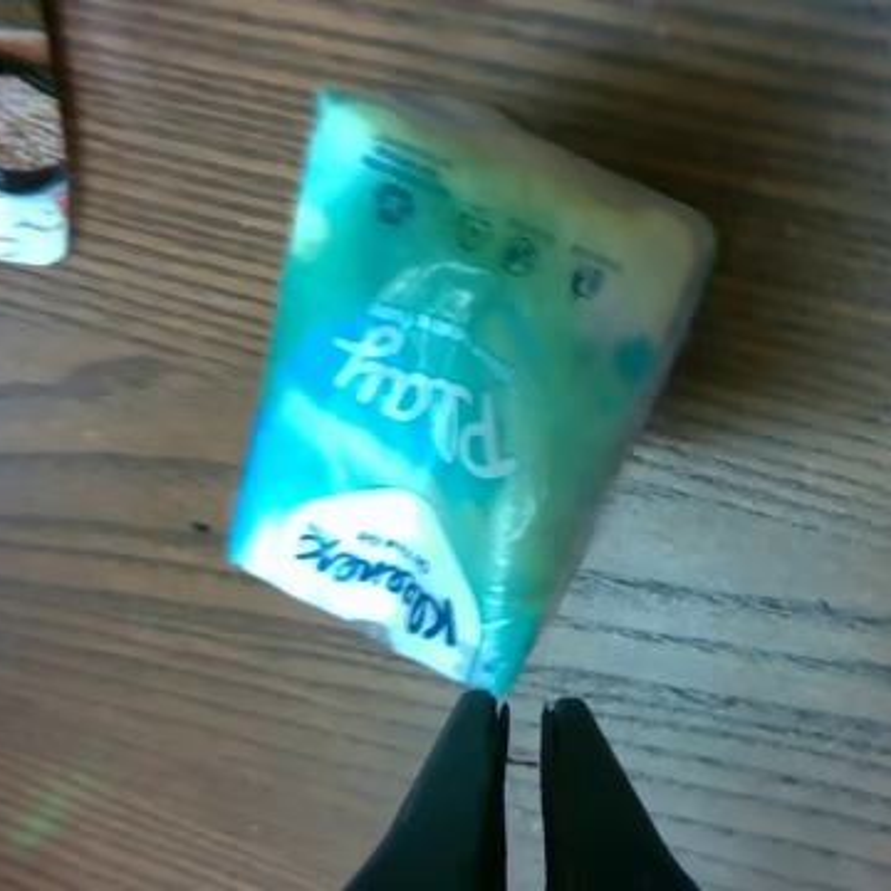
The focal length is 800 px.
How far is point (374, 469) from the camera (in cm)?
10.6
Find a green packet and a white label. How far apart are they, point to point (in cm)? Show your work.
Green packet: pixel (496, 273), depth ~ 9.2 cm
White label: pixel (352, 553), depth ~ 11.3 cm
Gap across the image ~ 4.1 cm
Depth gap = 11.3 - 9.2 = 2.1 cm
Distance = sqrt(gap across the image**2 + depth gap**2) = sqrt(4.1**2 + 2.1**2) = 4.6 cm
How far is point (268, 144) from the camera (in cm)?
12.7
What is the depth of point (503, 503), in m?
0.102
